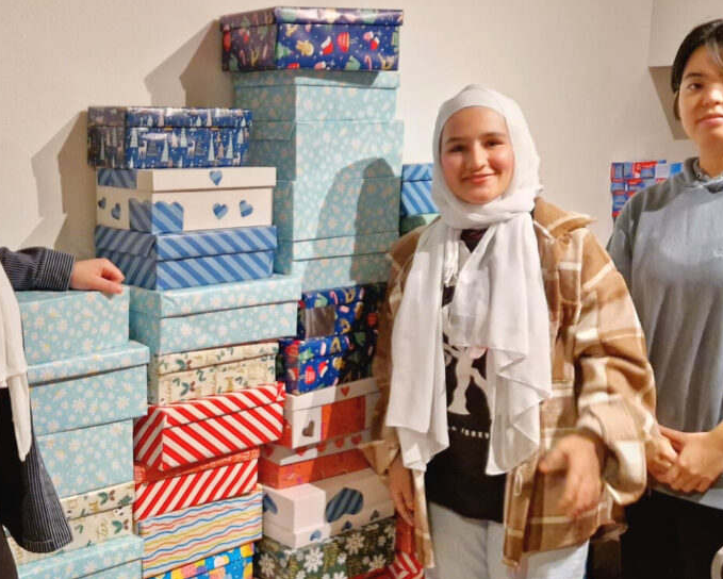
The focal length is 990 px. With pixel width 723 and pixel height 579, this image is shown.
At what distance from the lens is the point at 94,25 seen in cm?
184

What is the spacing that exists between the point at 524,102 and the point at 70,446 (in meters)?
1.72

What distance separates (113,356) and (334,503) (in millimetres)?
623

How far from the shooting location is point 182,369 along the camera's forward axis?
177 cm

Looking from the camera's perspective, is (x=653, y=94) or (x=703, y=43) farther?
(x=653, y=94)

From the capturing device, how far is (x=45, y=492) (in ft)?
4.53

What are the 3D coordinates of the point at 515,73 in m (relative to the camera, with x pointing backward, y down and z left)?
(-2.78, -0.59, -0.42)

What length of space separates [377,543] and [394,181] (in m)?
0.78

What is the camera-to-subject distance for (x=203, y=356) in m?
1.80

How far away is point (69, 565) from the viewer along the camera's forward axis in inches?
63.2

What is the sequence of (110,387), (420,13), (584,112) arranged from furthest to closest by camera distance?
(584,112), (420,13), (110,387)

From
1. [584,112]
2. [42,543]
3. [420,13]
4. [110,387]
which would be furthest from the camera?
[584,112]

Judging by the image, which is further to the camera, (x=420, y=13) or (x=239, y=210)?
(x=420, y=13)

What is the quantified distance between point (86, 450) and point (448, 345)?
0.69m

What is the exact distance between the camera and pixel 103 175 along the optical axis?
1.83m

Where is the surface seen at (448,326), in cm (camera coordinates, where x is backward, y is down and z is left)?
(-186, 7, -16)

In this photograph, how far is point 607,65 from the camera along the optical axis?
309cm

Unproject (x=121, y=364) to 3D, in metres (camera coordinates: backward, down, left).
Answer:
(-1.66, 0.13, 0.41)

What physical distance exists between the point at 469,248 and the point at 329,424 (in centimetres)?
46

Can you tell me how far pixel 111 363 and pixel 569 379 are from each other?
2.76 feet

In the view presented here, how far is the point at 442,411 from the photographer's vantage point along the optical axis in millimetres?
1867

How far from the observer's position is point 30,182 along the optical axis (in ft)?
5.85

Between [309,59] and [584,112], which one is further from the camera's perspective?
[584,112]
